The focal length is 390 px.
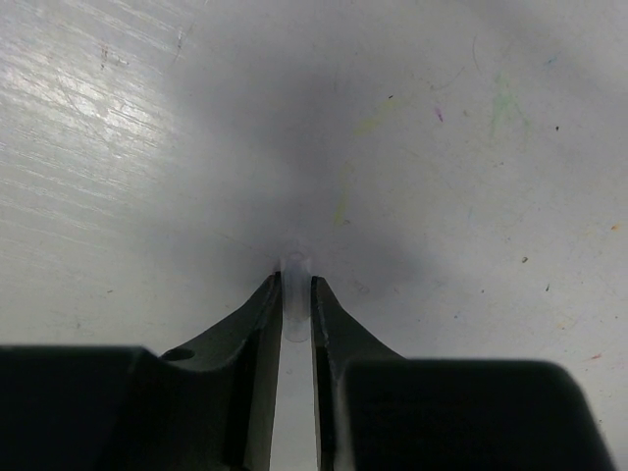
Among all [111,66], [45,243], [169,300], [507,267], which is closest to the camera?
[111,66]

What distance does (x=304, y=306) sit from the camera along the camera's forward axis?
155 millimetres

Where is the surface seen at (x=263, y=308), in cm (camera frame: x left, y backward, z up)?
(1.4, -10.6, -1.9)

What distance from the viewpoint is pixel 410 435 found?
3.0 cm

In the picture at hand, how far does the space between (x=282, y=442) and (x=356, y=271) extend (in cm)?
11.2

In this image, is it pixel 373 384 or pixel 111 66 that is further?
pixel 111 66

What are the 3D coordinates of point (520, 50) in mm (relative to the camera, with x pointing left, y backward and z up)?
(-67, -123, 61)

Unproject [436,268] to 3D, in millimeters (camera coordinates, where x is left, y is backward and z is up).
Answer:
(-52, -163, -13)

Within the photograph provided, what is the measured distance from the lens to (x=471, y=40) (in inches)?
4.67

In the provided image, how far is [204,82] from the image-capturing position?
0.111 meters

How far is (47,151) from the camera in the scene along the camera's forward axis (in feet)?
0.368

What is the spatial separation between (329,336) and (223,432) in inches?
1.31

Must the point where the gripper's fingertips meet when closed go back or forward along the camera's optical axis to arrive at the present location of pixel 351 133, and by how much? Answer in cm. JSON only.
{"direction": "back", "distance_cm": 2.3}

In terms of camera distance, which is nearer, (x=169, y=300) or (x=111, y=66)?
(x=111, y=66)

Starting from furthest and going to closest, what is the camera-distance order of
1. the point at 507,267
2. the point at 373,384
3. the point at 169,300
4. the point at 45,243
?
1. the point at 507,267
2. the point at 169,300
3. the point at 45,243
4. the point at 373,384

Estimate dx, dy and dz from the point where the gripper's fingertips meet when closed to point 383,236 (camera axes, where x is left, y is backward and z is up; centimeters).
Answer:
(-3.3, -0.1, 1.8)

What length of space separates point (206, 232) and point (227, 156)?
1.12 inches

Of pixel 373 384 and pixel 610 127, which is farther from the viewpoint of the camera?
pixel 610 127

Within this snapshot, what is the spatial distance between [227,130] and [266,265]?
52 mm

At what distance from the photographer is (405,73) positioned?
12.0 cm

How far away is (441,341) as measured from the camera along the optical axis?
0.187 meters

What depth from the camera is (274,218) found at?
0.137 meters

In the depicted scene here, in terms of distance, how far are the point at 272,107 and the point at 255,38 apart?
1.9 centimetres

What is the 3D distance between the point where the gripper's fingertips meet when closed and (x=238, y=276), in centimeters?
2.3

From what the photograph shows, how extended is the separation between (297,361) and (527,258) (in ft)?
0.371

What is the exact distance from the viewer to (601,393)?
242mm

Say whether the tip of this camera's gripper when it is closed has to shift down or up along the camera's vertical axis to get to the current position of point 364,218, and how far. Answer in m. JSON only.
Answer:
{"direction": "up", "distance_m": 0.025}
